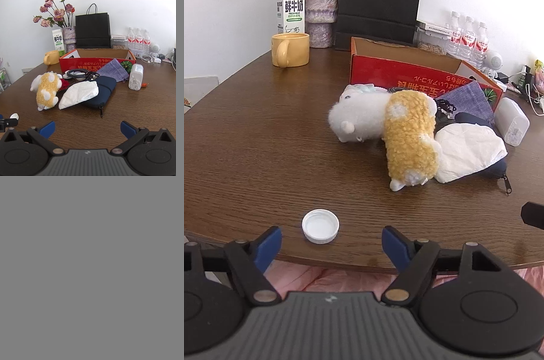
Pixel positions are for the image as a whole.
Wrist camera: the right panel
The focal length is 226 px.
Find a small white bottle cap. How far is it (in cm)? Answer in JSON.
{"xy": [320, 225], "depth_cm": 18.2}
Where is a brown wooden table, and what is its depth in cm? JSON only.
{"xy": [236, 142], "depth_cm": 27.0}
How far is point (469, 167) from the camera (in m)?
0.226
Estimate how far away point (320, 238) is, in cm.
17.3
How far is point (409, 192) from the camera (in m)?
0.225
